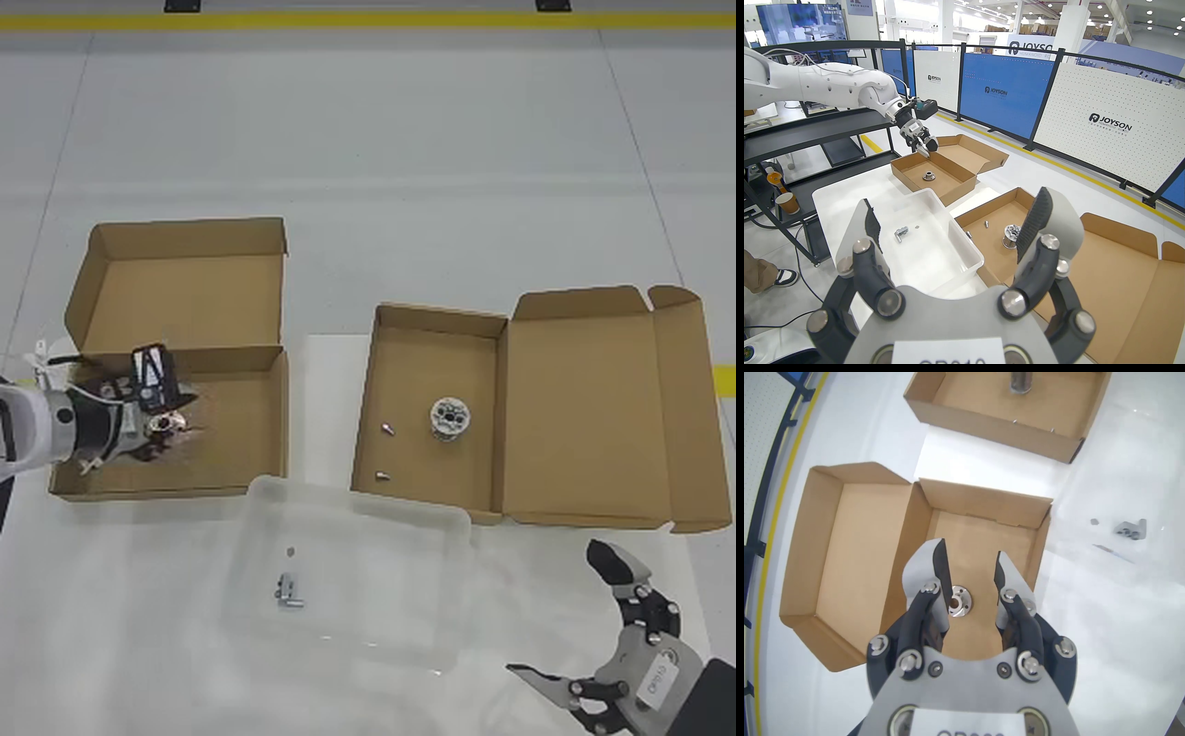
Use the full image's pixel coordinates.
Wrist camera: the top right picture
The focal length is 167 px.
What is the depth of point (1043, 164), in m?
1.876
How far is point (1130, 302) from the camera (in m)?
0.289
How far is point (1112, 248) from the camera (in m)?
0.394
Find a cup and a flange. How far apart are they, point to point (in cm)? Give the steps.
Cup: pixel (786, 202), depth ≈ 71.7 cm
Flange: pixel (930, 177), depth ≈ 68.9 cm
Offset across the image ≈ 66.9 cm
Depth offset = 71.7 − 68.9 = 2.8 cm
Total distance = √(offset across the image² + depth offset²) = √(66.9² + 2.8²) = 67.0 cm
